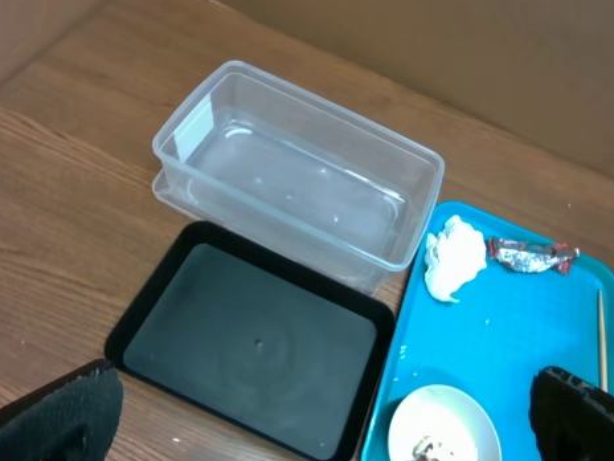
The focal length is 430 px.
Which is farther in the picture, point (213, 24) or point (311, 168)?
point (213, 24)

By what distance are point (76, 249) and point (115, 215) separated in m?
0.061

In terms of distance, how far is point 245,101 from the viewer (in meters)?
0.604

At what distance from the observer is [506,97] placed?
2.267ft

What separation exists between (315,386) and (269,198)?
25.1 centimetres

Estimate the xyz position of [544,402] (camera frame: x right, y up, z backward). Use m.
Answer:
(0.050, -0.036, -0.088)

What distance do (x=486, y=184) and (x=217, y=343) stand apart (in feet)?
1.551

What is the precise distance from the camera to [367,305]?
20.33 inches

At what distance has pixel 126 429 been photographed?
429mm

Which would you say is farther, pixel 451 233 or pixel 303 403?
pixel 451 233

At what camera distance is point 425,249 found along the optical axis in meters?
0.580

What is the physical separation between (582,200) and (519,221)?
0.146 metres

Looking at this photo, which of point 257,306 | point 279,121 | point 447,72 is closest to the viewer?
point 257,306

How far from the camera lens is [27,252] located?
1.644 ft

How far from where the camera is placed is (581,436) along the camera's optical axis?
0.076 metres

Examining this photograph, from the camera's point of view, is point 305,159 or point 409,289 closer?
point 409,289

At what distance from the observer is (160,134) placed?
0.487 metres

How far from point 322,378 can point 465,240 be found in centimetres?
25.9

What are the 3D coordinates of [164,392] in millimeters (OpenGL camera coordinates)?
(-147, -168, -451)

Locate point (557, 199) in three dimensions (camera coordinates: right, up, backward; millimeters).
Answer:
(412, 51, -683)

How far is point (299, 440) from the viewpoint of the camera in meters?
0.447

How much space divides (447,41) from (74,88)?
22.06 inches

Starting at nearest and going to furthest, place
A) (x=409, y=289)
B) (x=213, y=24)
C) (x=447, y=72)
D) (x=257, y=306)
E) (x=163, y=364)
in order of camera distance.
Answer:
(x=163, y=364) → (x=257, y=306) → (x=409, y=289) → (x=447, y=72) → (x=213, y=24)
